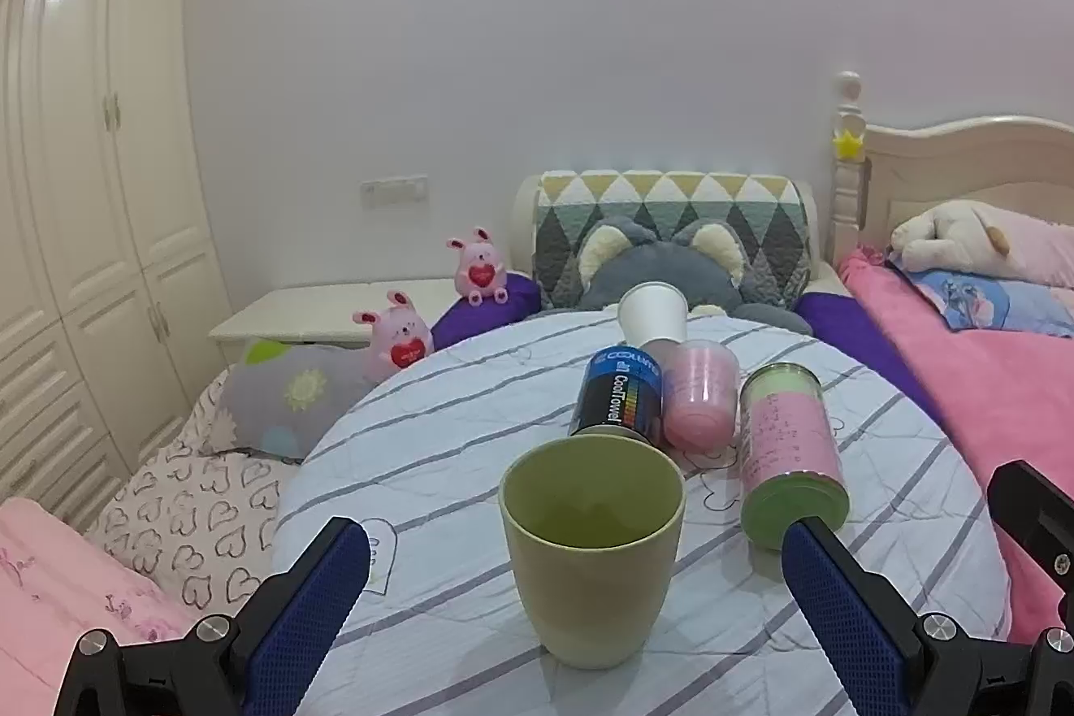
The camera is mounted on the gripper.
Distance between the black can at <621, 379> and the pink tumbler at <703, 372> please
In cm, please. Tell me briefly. 6.3 centimeters or so.
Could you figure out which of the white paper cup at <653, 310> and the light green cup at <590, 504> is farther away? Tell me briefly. I think the white paper cup.
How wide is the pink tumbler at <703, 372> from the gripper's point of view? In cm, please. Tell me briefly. The pink tumbler at <703, 372>: about 5.4 centimeters.
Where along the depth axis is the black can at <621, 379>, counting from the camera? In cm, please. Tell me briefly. Estimated at 34.9 centimeters.
